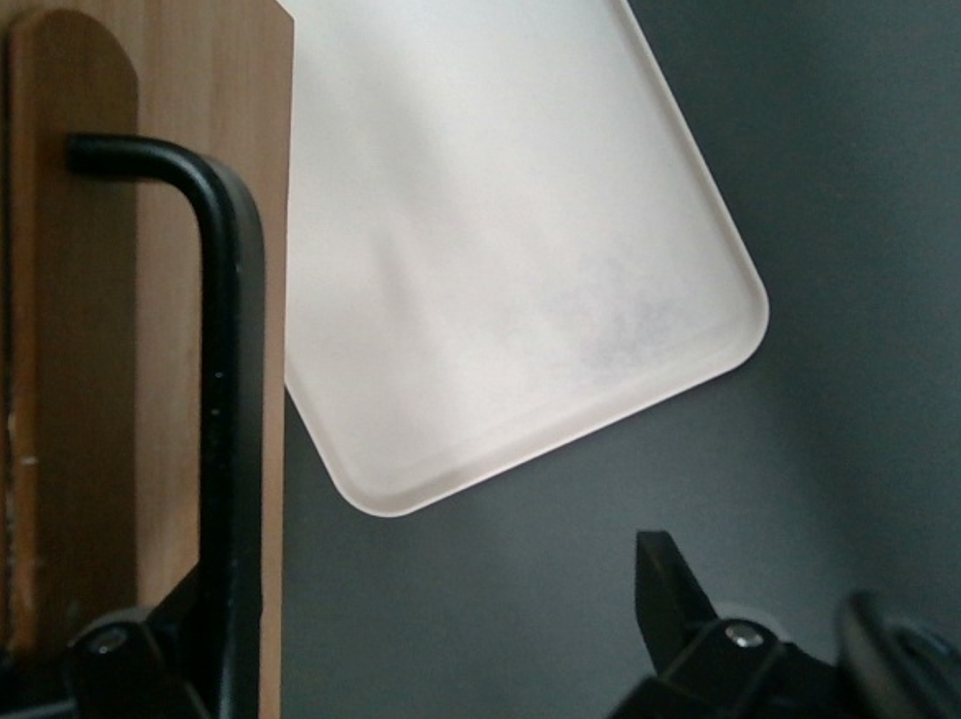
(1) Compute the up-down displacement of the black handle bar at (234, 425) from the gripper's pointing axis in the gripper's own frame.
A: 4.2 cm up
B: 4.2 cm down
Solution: A: 4.2 cm up
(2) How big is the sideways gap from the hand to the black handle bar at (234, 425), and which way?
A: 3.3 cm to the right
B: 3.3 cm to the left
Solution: B: 3.3 cm to the left
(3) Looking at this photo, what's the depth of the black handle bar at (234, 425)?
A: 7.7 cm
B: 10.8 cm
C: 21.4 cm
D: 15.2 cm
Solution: B: 10.8 cm
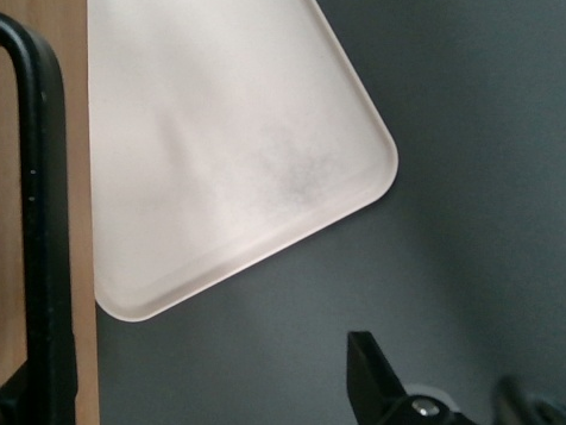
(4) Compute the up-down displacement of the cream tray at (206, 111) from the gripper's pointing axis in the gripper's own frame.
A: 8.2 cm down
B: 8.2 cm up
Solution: B: 8.2 cm up
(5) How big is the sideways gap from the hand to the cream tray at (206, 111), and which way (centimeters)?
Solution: 1.6 cm to the left.
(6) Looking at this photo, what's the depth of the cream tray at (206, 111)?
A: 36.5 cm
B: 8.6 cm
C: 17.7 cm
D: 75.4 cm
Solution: A: 36.5 cm
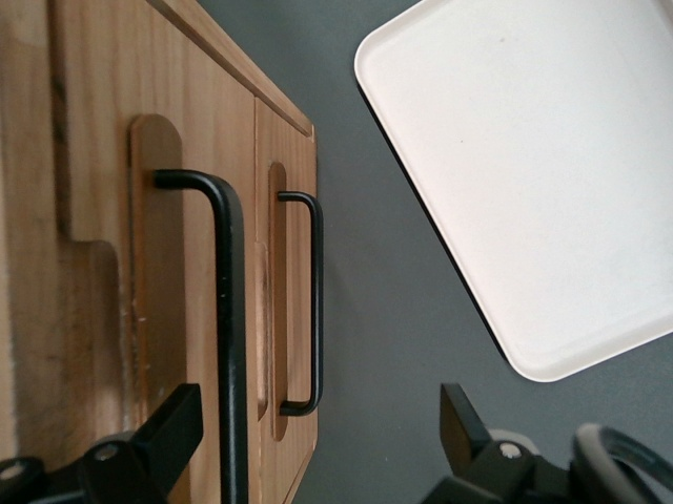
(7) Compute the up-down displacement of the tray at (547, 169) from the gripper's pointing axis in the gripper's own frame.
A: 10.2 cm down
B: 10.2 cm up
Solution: B: 10.2 cm up
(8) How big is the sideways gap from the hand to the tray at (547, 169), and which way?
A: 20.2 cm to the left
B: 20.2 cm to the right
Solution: B: 20.2 cm to the right
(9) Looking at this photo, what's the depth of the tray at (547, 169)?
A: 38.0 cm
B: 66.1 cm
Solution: A: 38.0 cm
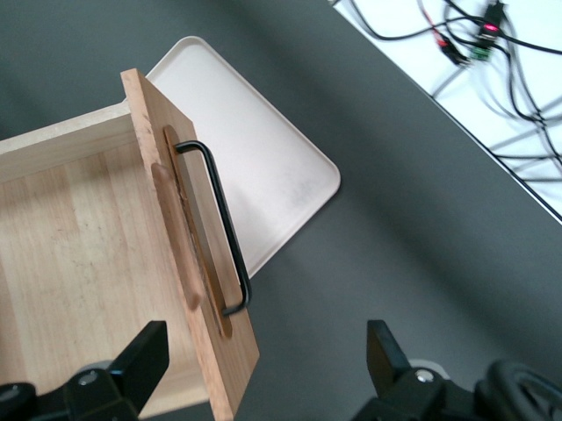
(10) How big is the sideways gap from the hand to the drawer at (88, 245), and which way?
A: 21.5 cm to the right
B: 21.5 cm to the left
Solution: B: 21.5 cm to the left
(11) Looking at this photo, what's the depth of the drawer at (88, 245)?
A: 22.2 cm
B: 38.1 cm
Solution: B: 38.1 cm
